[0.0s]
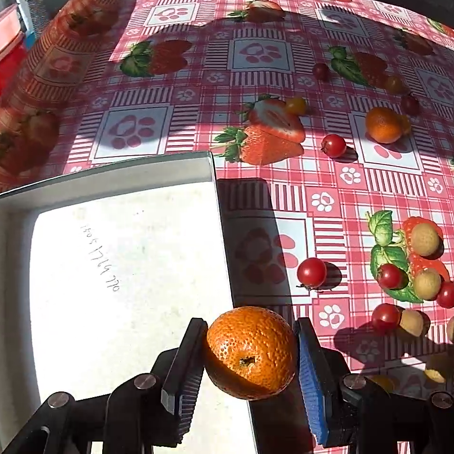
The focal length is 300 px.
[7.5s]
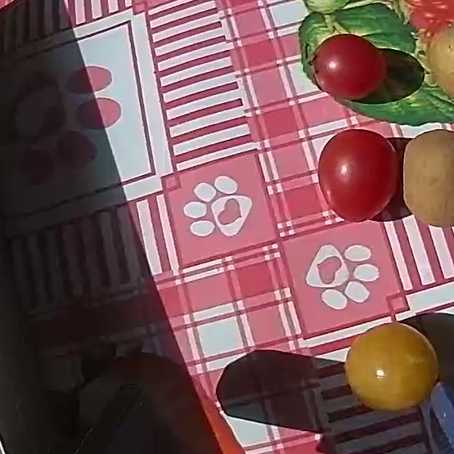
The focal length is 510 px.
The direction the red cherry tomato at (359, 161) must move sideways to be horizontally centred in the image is left.
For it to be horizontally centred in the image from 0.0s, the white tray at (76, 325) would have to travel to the right.
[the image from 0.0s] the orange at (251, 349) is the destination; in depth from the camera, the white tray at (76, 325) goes closer
